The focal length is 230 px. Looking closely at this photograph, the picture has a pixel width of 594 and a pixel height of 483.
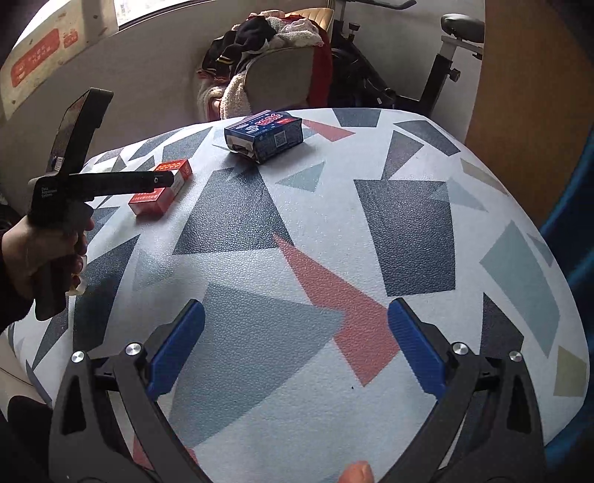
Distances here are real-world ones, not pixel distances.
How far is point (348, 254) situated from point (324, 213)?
0.052 meters

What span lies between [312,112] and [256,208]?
0.290 meters

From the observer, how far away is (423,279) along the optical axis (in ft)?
0.518

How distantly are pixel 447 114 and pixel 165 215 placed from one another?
3.805 feet

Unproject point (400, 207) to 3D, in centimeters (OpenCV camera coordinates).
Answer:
(10.3, -3.1, 21.1)

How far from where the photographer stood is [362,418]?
0.102m

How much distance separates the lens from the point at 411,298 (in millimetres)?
149

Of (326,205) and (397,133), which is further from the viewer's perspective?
(397,133)

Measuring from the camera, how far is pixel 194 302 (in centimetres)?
10.4

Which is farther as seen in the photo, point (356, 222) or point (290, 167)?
point (290, 167)

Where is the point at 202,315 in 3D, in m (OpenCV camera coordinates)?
(-0.050, 0.041, 0.109)

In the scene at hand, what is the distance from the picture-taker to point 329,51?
0.653 meters

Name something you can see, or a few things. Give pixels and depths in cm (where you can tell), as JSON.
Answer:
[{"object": "blue curtain", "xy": [572, 230]}, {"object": "blue box", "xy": [266, 134], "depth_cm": 26.4}, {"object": "wooden panel", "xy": [531, 104]}, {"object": "red pack", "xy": [162, 192], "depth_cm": 23.4}]

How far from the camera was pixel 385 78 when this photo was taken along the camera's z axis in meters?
0.966

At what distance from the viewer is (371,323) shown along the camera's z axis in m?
0.143

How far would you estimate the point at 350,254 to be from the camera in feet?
0.594

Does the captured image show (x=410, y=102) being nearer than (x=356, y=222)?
No

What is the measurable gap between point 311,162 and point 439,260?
0.187 metres
